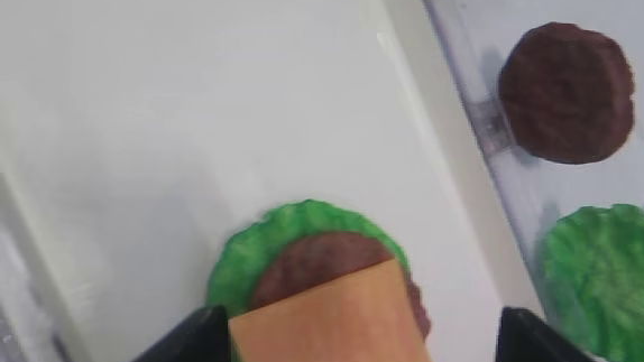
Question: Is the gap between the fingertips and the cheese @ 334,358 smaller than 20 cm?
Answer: Yes

